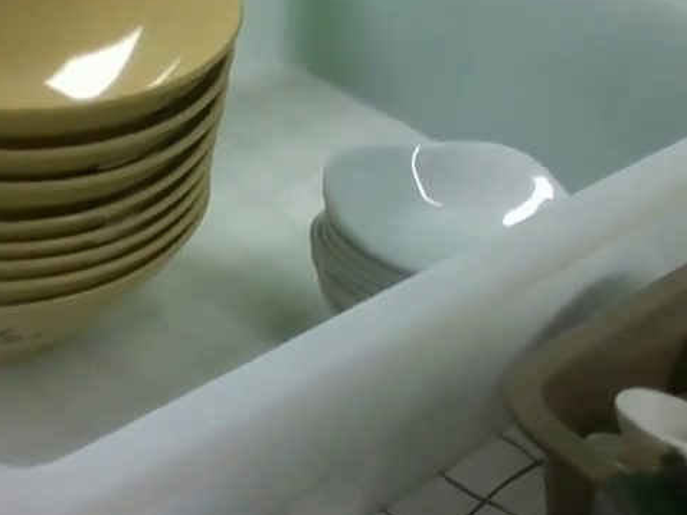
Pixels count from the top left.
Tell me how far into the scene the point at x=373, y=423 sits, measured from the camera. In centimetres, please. Approximately 51.6 cm
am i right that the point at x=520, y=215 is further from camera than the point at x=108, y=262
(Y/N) Y
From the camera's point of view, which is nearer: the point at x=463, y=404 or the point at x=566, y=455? The point at x=566, y=455
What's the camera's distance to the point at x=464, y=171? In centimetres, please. Approximately 66.9 cm
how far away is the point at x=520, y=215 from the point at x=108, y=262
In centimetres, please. Approximately 21.6 cm
